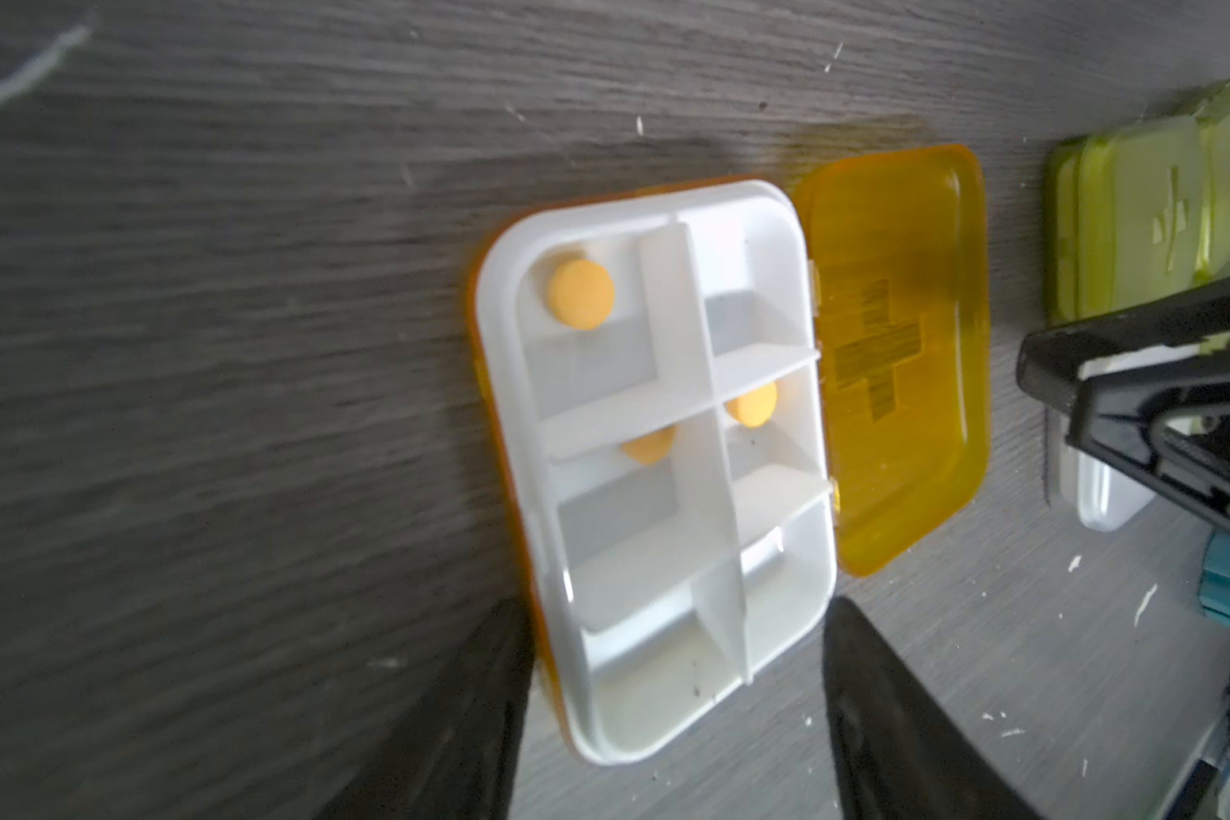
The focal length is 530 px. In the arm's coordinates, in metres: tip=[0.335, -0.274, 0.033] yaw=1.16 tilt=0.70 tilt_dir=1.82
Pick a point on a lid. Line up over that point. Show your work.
Lid: pixel (895, 223)
Going straight down, the gripper lands at: (644, 616)
Error right in the picture ≈ 0.077 m
Error up in the picture ≈ 0.075 m
Picture right, in the arm's axes = (cos(yaw), sin(yaw)) = (cos(1.16), sin(1.16)) = (0.399, 0.917)
Picture up, in the arm's axes = (-sin(yaw), cos(yaw)) = (-0.917, 0.399)
Move = error right × picture right + error up × picture up = 0.077 × (0.399, 0.917) + 0.075 × (-0.917, 0.399) = (-0.038, 0.101) m
Target = tip + move = (0.335, -0.274) + (-0.038, 0.101) = (0.297, -0.173) m
Length of the move = √((-0.038)² + 0.101²) = 0.108 m
Lined up already (within 0.02 m)? 0.108 ≥ 0.02, so no
